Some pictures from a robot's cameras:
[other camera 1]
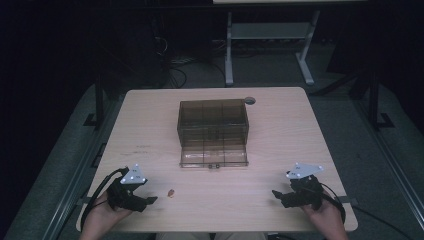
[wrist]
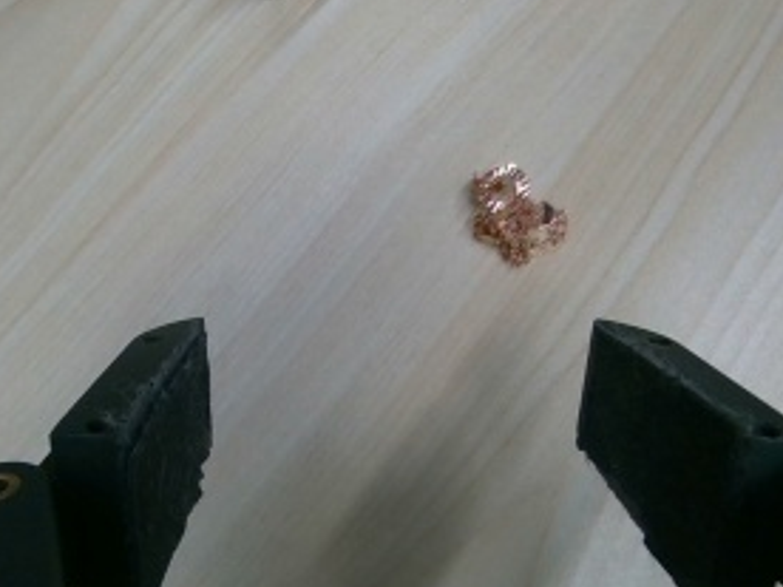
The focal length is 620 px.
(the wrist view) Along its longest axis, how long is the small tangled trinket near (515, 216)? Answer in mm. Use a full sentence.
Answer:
Along its longest axis, the small tangled trinket near (515, 216) measures 24 mm.
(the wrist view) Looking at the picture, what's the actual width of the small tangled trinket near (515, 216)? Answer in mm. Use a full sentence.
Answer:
The estimated width of the small tangled trinket near (515, 216) is 16 mm.
